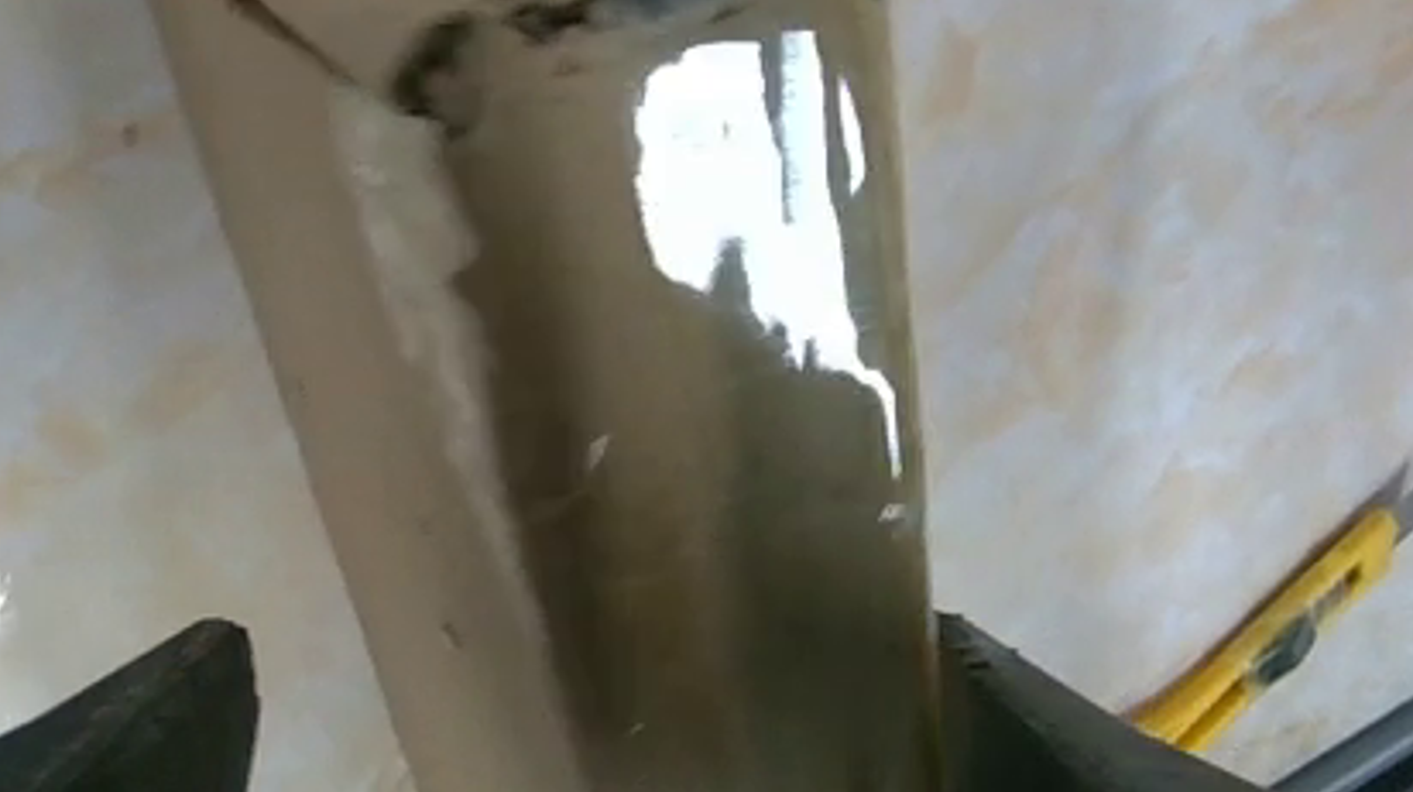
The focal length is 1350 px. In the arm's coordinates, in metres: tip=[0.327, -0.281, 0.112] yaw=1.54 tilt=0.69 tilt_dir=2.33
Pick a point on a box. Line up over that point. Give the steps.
Box: at (553, 149)
Where the gripper would land: (574, 650)
Offset right in the image ≈ -0.024 m
Offset up in the image ≈ 0.062 m
Image right, in the arm's axes = (cos(yaw), sin(yaw)) = (cos(1.54), sin(1.54)) = (0.031, 1.000)
Image up, in the arm's axes = (-sin(yaw), cos(yaw)) = (-1.000, 0.031)
Move = offset right × image right + offset up × image up = -0.024 × (0.031, 1.000) + 0.062 × (-1.000, 0.031) = (-0.063, -0.022) m
Target = tip + move = (0.327, -0.281) + (-0.063, -0.022) = (0.264, -0.303) m
Length of the move = √((-0.063)² + (-0.022)²) = 0.067 m
Lined up to begin with (within 0.02 m)? 0.067 ≥ 0.02, so no
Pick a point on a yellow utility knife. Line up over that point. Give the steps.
Yellow utility knife: at (1270, 646)
Where the gripper would land: (574, 650)
Offset right in the image ≈ 0.293 m
Offset up in the image ≈ -0.131 m
Image right, in the arm's axes = (cos(yaw), sin(yaw)) = (cos(1.54), sin(1.54)) = (0.031, 1.000)
Image up, in the arm's axes = (-sin(yaw), cos(yaw)) = (-1.000, 0.031)
Move = offset right × image right + offset up × image up = 0.293 × (0.031, 1.000) + (-0.131) × (-1.000, 0.031) = (0.140, 0.289) m
Target = tip + move = (0.327, -0.281) + (0.140, 0.289) = (0.467, 0.008) m
Length of the move = √(0.140² + 0.289²) = 0.321 m
Lined up to begin with (within 0.02 m)? 0.321 ≥ 0.02, so no
